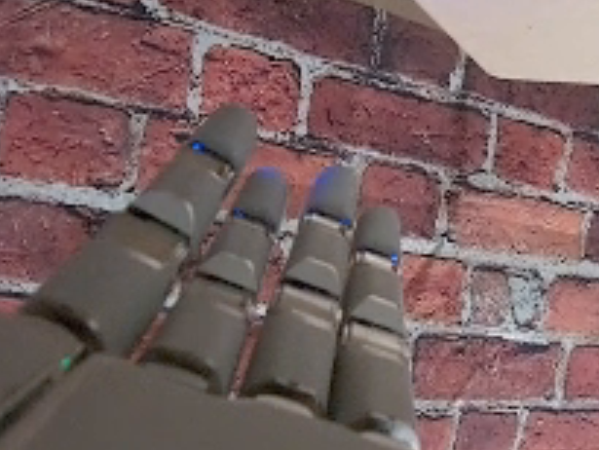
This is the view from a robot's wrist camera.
Given 110 cm, is the spot at pixel 21,168 nearer the camera than that? Yes or no?
Yes.
What's the distance to the spot at pixel 422,395 from the camera position in centimetres?
62.0 cm.
For this image, determine the depth of the spot at pixel 527,132. (in centimetres)
64.7 cm.
In this picture, how far from the camera is the spot at pixel 413,217 in centimetres?
61.0 cm.
What's the range from the camera to the spot at pixel 267,109 in centimetres?
55.8 cm.
Depth reading at the spot at pixel 428,299 in centimetres?
61.7 cm.
I'd like the distance from the camera to the spot at pixel 305,106. (in centimetres)
56.9 cm.
